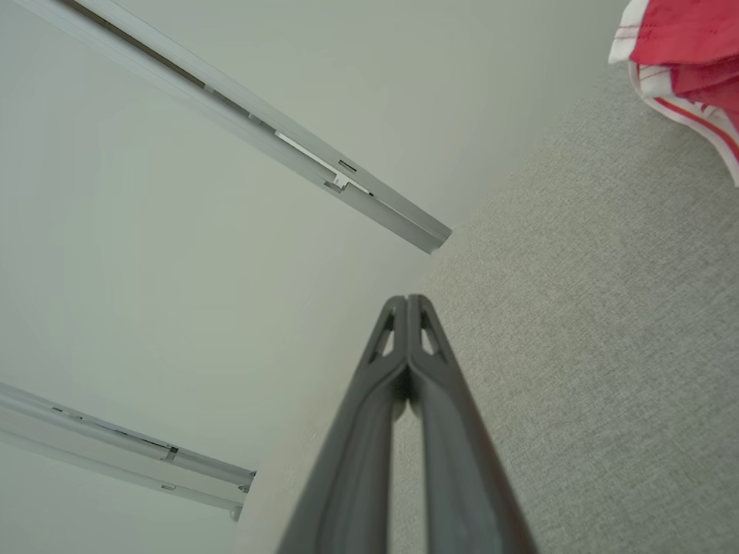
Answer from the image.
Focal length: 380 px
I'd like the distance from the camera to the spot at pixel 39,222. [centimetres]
82.3 centimetres, roughly.
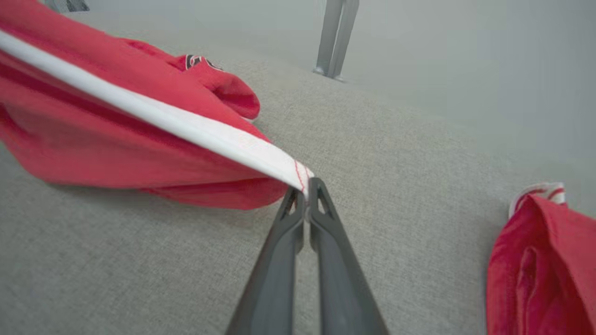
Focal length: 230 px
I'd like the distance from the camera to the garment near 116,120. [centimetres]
12.1 centimetres, roughly.
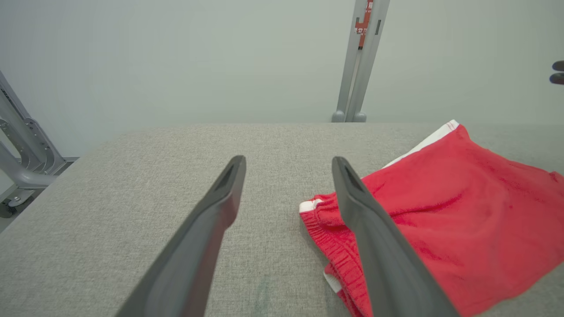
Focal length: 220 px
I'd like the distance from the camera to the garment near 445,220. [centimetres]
17.9 centimetres, roughly.
